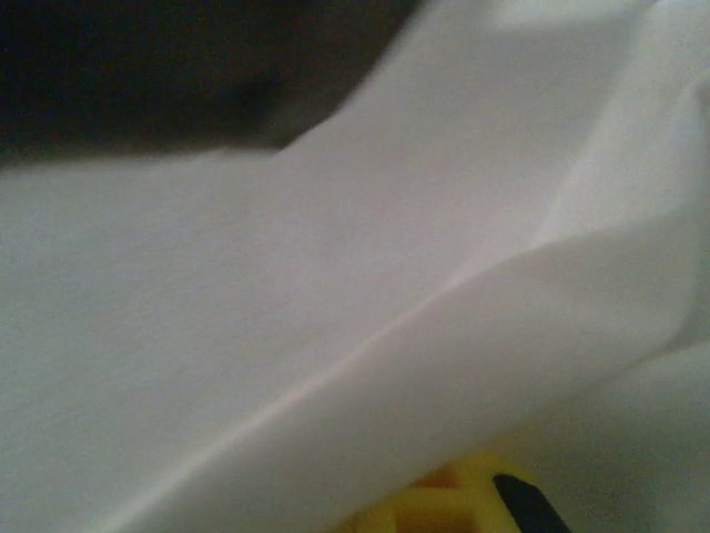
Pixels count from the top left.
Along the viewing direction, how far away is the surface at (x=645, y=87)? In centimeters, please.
13.4 cm.
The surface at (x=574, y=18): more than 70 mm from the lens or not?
Yep.
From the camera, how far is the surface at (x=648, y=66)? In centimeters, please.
Roughly 13.3 cm.
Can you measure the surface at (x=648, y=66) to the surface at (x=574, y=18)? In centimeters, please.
Estimated: 3.7 cm.
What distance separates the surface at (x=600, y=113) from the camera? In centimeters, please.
It's roughly 14.7 cm from the lens.
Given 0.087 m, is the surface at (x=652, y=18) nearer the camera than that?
Nope.
